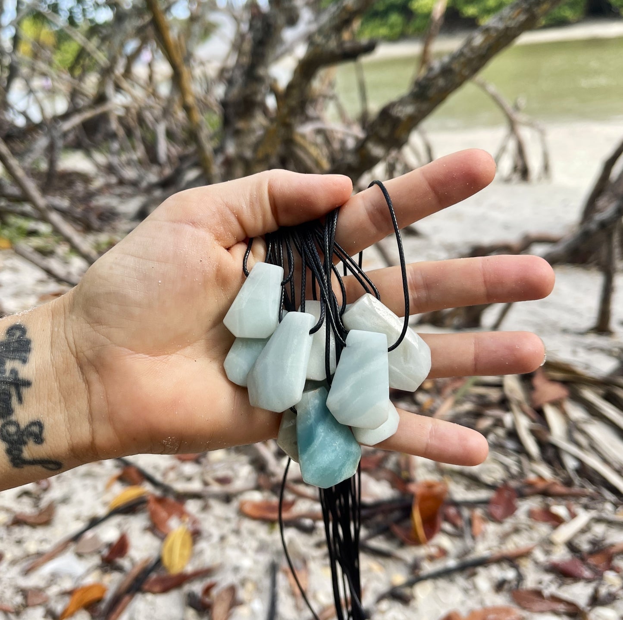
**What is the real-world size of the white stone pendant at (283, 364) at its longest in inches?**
1.4 inches

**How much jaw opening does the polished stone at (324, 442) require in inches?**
0.8 inches

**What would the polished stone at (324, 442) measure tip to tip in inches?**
1.4 inches

